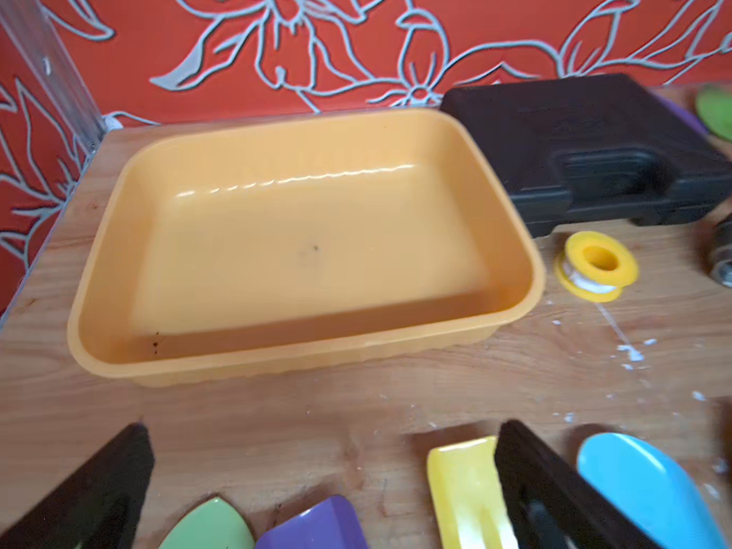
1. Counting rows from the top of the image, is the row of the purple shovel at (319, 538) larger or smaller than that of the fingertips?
larger
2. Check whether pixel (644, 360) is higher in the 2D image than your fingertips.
yes
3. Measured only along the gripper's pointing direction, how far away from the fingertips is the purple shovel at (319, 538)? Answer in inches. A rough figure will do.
2
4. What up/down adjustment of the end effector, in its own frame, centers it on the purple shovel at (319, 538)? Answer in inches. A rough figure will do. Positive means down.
7
